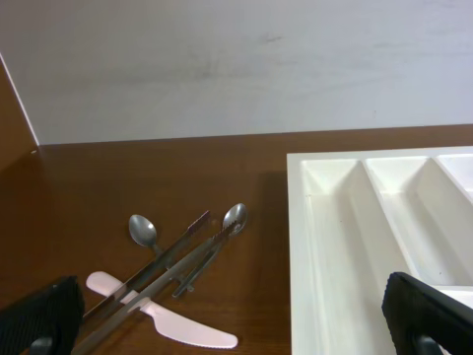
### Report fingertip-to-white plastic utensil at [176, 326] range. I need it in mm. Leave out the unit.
207

